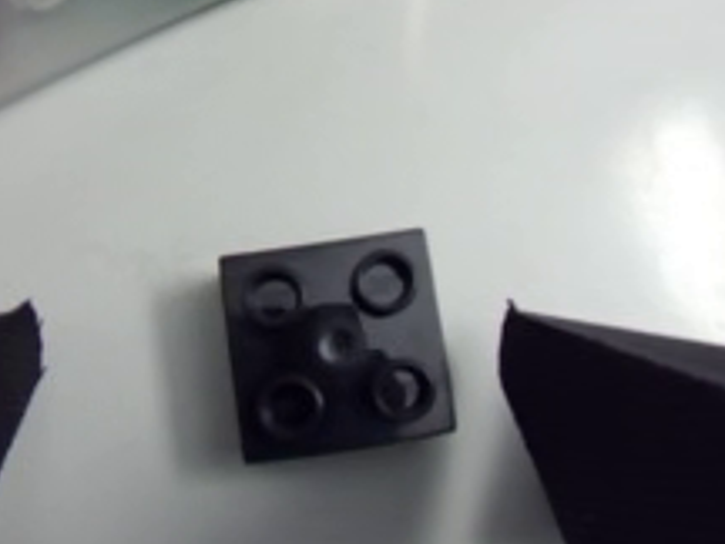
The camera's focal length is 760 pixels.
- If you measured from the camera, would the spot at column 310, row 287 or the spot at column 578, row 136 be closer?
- The spot at column 310, row 287.
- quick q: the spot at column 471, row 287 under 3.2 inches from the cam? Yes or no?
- no
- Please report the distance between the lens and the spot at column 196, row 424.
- I'd say 4.9 inches.
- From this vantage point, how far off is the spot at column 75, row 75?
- Around 5.1 inches.
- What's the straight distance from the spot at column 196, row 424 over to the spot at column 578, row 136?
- ~3.4 inches
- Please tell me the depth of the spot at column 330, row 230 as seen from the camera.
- Close to 5.2 inches.
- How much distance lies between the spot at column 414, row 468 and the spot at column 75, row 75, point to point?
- Estimated: 3.7 inches.
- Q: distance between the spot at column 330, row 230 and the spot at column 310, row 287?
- Approximately 0.9 inches.
